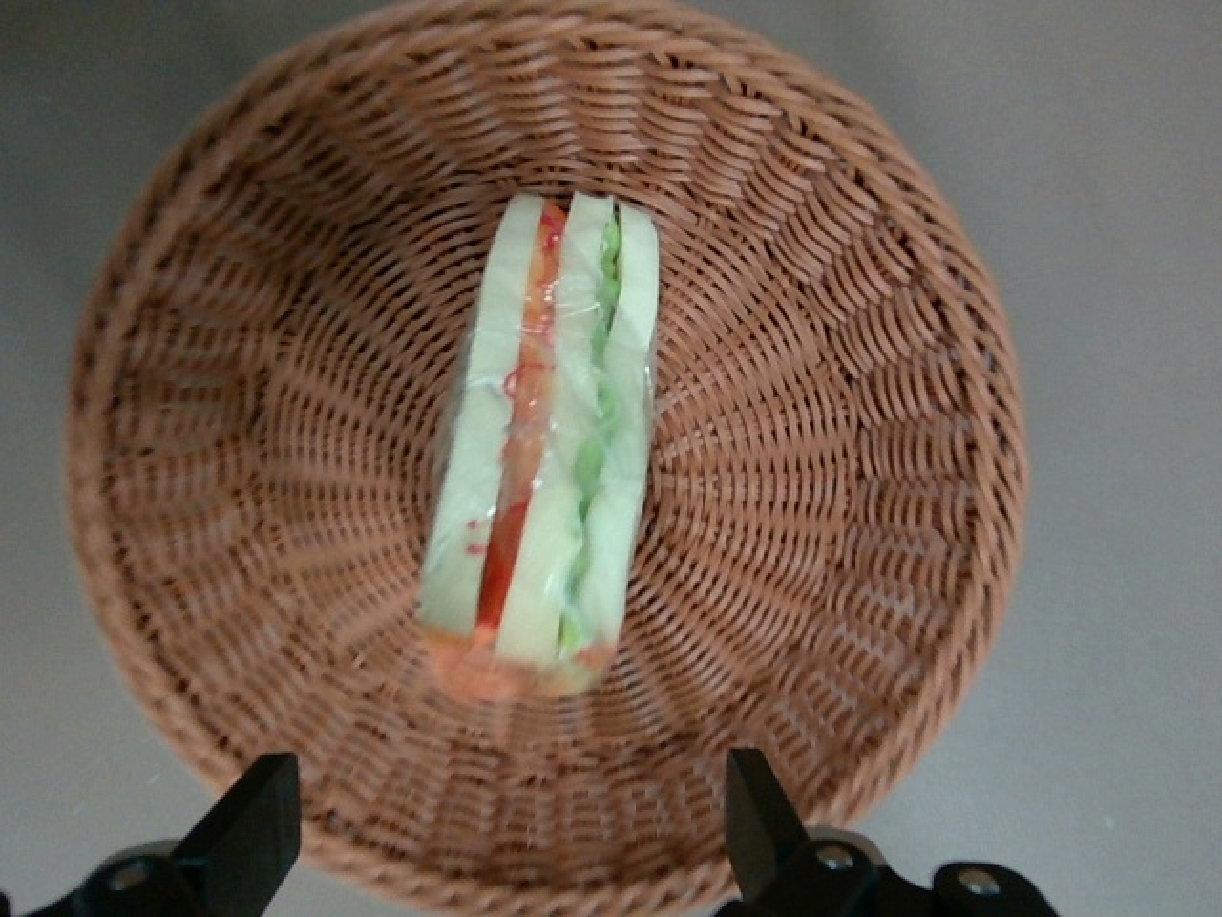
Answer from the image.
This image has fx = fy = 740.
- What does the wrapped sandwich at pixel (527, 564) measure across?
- ~0.052 m
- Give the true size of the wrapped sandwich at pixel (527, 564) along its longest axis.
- ~0.146 m
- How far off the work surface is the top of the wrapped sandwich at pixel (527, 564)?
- ~0.101 m
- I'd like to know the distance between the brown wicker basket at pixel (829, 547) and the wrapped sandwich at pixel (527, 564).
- ~0.134 m
